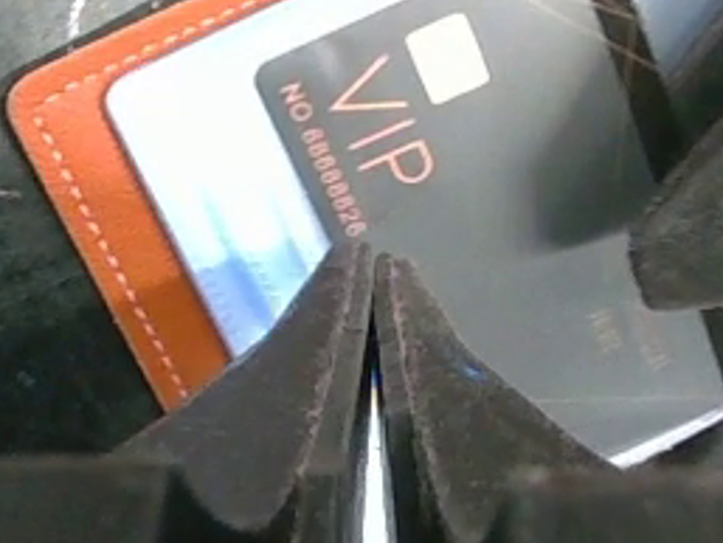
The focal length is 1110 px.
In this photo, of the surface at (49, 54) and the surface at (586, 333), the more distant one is the surface at (586, 333).
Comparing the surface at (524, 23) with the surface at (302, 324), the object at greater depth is the surface at (524, 23).
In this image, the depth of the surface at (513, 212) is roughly 16.4 cm.
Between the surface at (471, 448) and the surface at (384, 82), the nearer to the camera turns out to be the surface at (471, 448).
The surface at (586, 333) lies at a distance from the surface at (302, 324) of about 7.4 cm.
